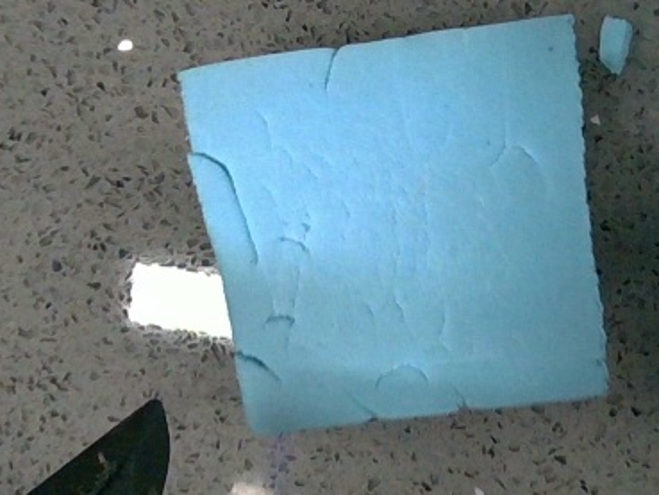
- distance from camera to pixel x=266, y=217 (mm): 111
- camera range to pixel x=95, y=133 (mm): 172
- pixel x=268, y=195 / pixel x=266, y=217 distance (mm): 3
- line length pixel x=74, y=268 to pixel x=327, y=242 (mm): 90
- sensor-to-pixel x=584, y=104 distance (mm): 155
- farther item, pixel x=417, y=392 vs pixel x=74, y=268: pixel x=74, y=268
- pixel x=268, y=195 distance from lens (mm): 110
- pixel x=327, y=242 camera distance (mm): 110
